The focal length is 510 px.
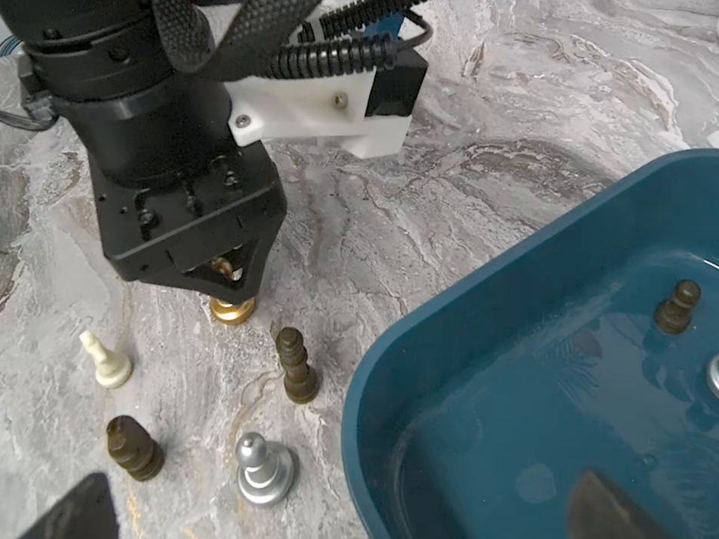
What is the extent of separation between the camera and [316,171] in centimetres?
35.0

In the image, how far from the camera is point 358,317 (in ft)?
0.932

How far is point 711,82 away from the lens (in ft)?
1.249

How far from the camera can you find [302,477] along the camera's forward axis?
0.787 feet

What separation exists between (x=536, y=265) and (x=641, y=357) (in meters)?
0.075

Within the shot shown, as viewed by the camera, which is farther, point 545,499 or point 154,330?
point 154,330

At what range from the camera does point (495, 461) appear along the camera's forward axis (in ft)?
0.773

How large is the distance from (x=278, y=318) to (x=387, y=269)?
0.068 meters

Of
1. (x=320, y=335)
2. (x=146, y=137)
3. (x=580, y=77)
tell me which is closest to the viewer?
(x=146, y=137)

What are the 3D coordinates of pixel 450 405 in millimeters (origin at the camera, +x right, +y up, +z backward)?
(43, -58, -250)

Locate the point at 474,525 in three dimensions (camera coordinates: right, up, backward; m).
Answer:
(0.047, -0.097, -0.223)

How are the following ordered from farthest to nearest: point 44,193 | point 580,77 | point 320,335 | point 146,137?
point 580,77 → point 44,193 → point 320,335 → point 146,137

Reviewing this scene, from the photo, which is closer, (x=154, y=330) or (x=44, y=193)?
(x=154, y=330)

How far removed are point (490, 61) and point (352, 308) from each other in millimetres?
249

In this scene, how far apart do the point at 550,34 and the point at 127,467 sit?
0.431 m

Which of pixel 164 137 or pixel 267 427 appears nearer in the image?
pixel 164 137

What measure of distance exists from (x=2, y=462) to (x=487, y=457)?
0.229 m

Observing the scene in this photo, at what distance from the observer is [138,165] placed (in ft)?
0.561

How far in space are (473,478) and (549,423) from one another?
4.3 cm

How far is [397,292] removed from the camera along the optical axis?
0.291 metres

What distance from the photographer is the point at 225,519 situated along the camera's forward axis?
232mm

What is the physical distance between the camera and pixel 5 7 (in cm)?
12.9

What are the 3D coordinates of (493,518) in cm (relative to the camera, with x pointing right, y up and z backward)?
(5.5, -9.5, -22.4)
